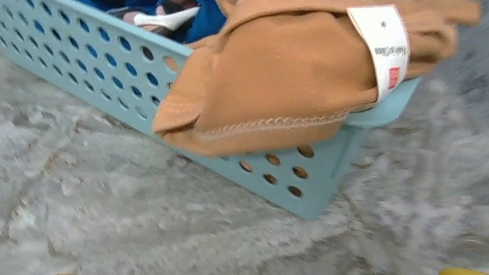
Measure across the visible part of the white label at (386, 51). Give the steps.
Actual span ≈ 3.0 cm
Opposite edges: (372, 7), (397, 84)
Apparent span = √((397 − 372)² + (84 − 7)²) = 81 px
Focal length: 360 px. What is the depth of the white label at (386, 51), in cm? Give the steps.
Depth = focal length × actual span ÷ apparent span = 360 × 3.0 ÷ 81 = 13.3 cm
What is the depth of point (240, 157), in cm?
18.9
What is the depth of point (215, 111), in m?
0.127
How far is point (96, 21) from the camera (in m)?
0.177
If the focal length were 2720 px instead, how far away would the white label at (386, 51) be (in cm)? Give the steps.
Depth = focal length × actual span ÷ apparent span = 2720 × 3.0 ÷ 81 = 100.7 cm
